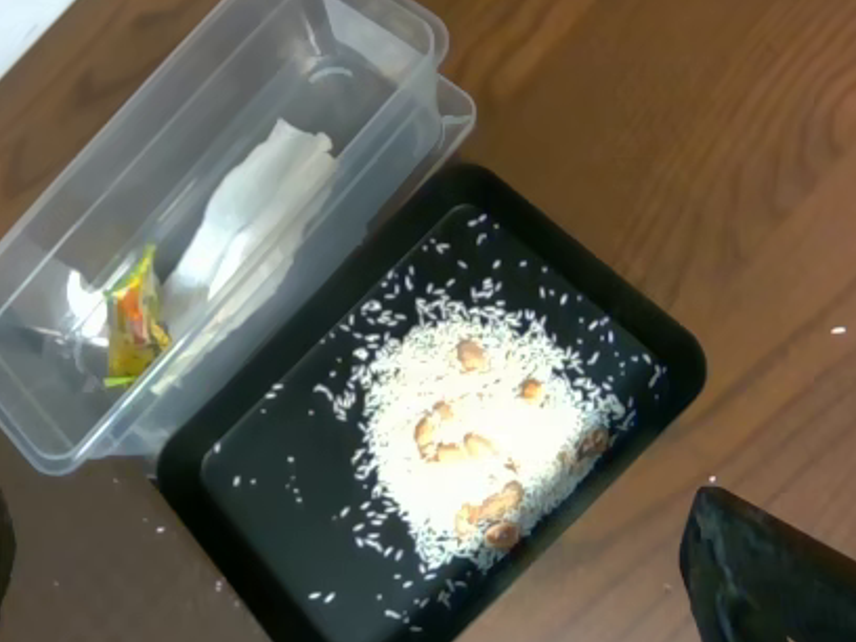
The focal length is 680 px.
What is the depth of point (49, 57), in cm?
56.1
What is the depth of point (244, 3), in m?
0.417
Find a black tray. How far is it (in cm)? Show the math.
Location: (267, 435)
Edge pixels: (248, 605), (593, 256)
Apparent size = sqrt((593 - 248)**2 + (605 - 256)**2) = 491 px
Physical size ~ 28.7 cm
Depth = focal length * physical size / apparent size = 680 * 28.7 / 491 = 39.7 cm
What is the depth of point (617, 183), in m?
0.419
